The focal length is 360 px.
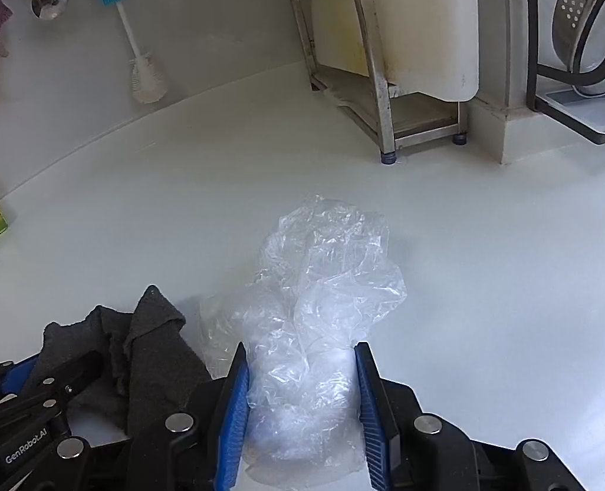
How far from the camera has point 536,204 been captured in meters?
0.21

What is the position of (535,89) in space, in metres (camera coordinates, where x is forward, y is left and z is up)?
(0.216, -0.176, 0.122)

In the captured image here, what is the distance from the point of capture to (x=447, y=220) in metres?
0.22

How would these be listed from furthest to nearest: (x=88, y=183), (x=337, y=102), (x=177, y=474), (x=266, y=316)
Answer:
(x=88, y=183) → (x=337, y=102) → (x=266, y=316) → (x=177, y=474)

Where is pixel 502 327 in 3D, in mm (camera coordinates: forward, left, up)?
(161, -102, -40)

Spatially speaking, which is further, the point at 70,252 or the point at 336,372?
the point at 70,252

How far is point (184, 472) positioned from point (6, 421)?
11.3 cm

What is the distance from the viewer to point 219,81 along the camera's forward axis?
0.41 meters

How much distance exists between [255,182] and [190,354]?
6.94 inches

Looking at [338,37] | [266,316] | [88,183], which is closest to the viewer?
[266,316]

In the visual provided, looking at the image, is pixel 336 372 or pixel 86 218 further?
pixel 86 218

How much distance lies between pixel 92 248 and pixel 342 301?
275 millimetres

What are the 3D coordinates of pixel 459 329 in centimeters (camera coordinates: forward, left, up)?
(16.8, -8.0, -4.1)

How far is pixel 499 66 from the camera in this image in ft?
0.72

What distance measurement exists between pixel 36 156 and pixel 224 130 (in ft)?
0.91

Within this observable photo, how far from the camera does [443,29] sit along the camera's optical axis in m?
0.15

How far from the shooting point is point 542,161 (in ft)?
0.81

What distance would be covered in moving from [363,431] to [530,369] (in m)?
0.10

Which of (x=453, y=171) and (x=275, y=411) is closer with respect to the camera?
(x=275, y=411)

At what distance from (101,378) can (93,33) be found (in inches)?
15.31

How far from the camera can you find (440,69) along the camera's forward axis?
171mm

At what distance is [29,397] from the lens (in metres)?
0.12

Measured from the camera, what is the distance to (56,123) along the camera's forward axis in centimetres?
38.0
